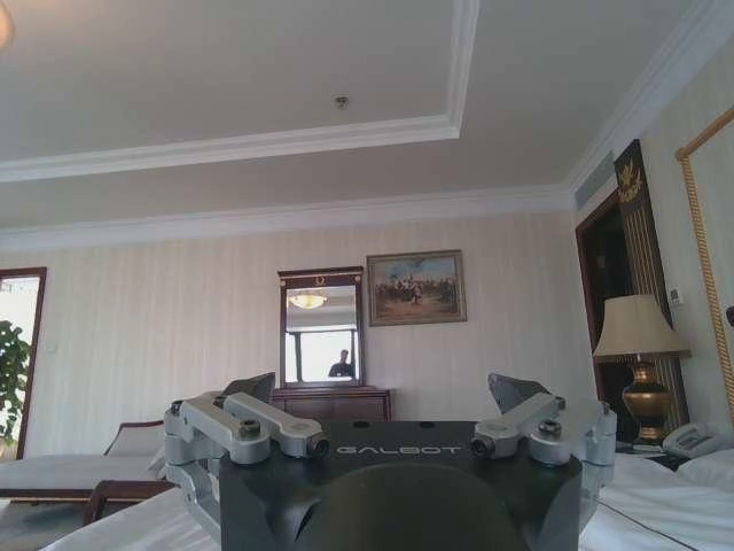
Point (665, 377) and point (599, 24): which is further from the camera?

point (665, 377)

How far is point (665, 377) located from point (288, 230)? Roughly is fine.

299 cm

Seen from the camera, which is farther off, point (288, 230) or point (276, 91)?

point (288, 230)

Which of point (263, 35) and point (64, 418) is at the front, depth-wise?

point (263, 35)

